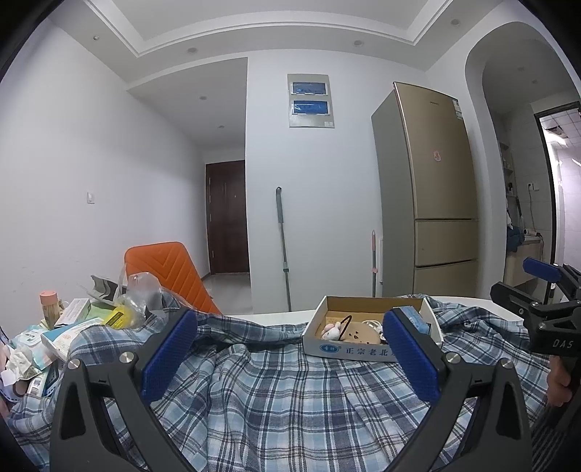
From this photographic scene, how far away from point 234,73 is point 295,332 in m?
2.240

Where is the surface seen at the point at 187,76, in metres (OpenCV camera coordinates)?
(-0.992, -1.615, 1.505)

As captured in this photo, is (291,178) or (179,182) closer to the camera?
(291,178)

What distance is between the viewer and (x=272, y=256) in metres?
1.523

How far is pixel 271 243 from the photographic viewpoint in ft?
4.974

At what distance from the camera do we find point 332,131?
57.23 inches

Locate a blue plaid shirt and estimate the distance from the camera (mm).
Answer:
[291,396], 252 mm

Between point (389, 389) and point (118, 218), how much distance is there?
7.436 ft

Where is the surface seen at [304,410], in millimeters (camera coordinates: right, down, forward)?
(17, 207, 223)

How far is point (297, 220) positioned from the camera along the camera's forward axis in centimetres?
150.7

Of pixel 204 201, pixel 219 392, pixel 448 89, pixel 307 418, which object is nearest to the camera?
pixel 307 418

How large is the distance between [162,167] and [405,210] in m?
2.788

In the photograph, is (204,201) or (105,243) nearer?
(105,243)

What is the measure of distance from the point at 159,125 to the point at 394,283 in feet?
10.102

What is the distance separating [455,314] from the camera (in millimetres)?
347

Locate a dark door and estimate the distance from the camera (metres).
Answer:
(227, 218), 4.115 metres

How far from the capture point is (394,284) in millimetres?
1326

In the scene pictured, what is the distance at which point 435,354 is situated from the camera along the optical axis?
68 millimetres

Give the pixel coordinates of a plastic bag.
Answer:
(144, 293)

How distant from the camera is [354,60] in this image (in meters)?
1.385

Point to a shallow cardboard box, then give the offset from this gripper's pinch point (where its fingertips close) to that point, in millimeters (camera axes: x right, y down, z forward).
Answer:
(349,350), offset (95, 137, 194)
